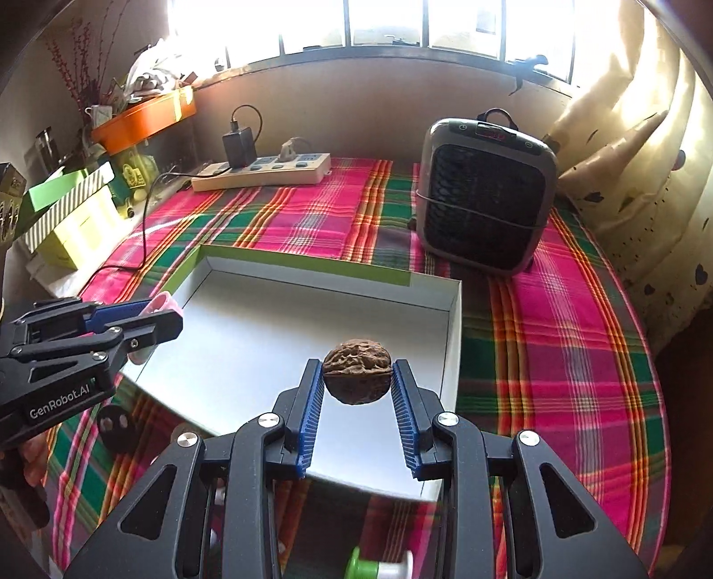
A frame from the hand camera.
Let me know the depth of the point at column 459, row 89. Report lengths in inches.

Close to 13.6 inches.

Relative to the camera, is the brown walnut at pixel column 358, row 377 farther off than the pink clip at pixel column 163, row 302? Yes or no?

no

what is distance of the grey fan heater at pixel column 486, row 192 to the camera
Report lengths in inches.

7.3 inches or so.

